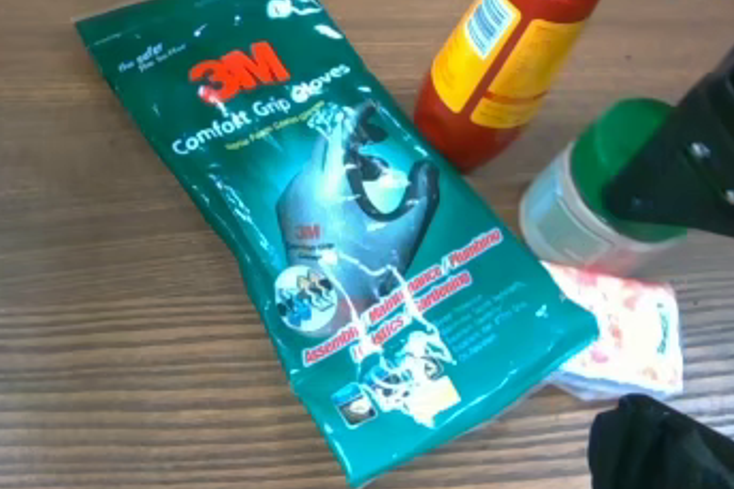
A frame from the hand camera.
If a vertical line is drawn on the image halfway between the small jar at column 579, row 235 and the packet at column 421, row 321, is the packet at column 421, row 321 to its right or left?
left
If the robot grabbed the small jar at column 579, row 235 when it meant to grab the packet at column 421, row 321, did it err to the right or left?
right
With image rows numbered from the top starting at zero, is the row number of the packet at column 421, row 321 smaller than that of the small jar at column 579, row 235?
no
